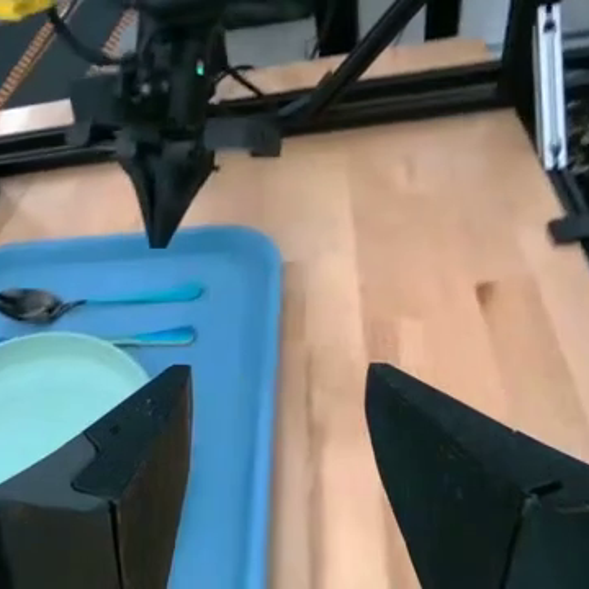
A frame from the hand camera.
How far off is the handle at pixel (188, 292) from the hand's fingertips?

~388 millimeters.

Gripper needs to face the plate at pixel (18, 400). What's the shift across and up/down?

193 millimeters to the left, then 179 millimeters down.

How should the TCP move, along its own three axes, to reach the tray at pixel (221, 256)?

21 millimeters to the left, then 82 millimeters down, then 405 millimeters forward.

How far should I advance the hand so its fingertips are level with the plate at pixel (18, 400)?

~297 millimeters.

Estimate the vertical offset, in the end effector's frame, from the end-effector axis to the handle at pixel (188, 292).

106 millimeters down.

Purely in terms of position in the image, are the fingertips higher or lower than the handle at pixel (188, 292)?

Lower.

